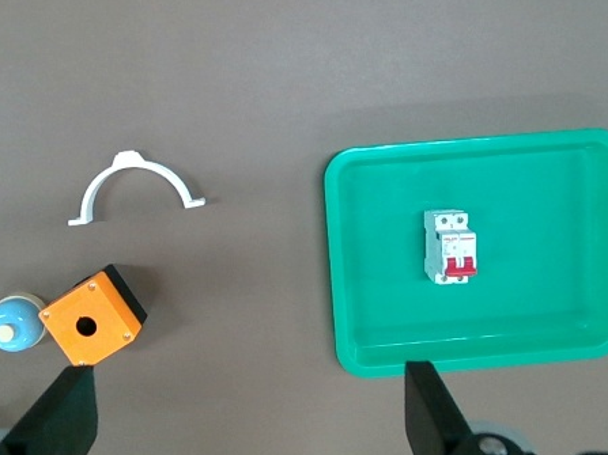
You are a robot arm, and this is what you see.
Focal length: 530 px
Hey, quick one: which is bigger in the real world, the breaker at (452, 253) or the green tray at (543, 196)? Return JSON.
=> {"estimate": "green tray"}
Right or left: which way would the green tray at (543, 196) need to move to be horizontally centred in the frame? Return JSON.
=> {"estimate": "left"}
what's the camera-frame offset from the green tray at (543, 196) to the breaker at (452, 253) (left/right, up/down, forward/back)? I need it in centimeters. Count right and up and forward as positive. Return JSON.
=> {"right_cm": -12.4, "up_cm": -5.7, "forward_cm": -6.0}
